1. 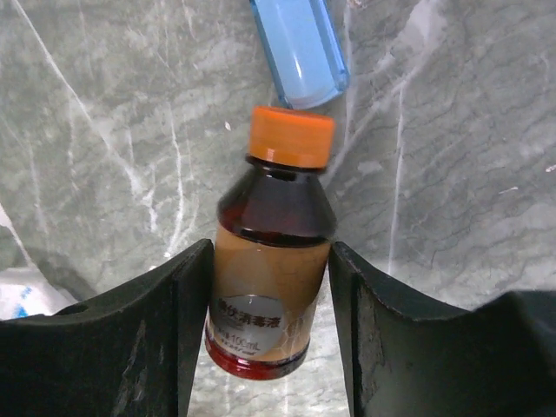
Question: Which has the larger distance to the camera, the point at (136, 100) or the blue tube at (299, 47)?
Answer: the point at (136, 100)

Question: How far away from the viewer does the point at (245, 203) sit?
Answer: approx. 0.117 m

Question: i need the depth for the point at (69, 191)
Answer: approx. 0.176 m

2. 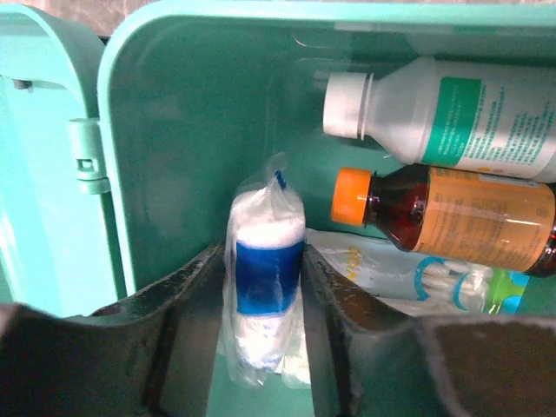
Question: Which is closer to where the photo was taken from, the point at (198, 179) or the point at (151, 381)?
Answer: the point at (151, 381)

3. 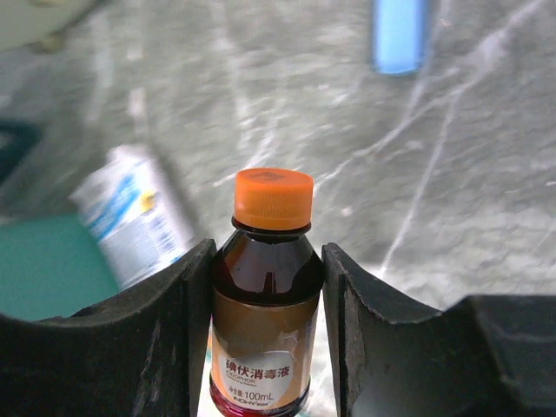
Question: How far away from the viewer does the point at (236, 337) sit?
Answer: approx. 0.124 m

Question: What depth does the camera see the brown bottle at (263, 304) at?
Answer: approx. 0.117 m

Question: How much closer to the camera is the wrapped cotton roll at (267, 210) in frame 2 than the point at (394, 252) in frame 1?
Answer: 0.022 m

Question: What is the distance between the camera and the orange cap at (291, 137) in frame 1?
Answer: approx. 0.111 m

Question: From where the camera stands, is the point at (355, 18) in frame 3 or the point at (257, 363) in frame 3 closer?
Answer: the point at (257, 363) in frame 3

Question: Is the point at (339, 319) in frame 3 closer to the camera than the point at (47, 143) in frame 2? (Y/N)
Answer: Y

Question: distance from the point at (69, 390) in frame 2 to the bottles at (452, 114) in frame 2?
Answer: approx. 0.136 m

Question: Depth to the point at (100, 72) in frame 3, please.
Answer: approx. 0.270 m

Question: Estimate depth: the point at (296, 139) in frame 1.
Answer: approx. 0.112 m

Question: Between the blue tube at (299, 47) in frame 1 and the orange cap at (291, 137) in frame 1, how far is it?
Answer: approx. 0.034 m

